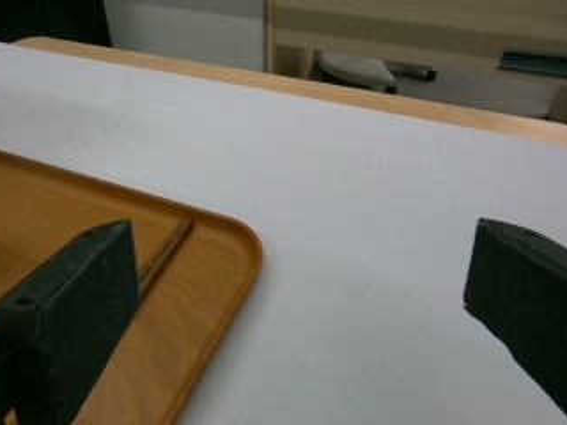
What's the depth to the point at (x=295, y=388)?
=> 176 millimetres
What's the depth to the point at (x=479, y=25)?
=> 1163 millimetres
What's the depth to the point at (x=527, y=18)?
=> 1108 millimetres
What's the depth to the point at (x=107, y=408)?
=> 163 millimetres
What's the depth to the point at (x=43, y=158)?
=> 313 millimetres
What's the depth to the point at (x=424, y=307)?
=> 213 millimetres
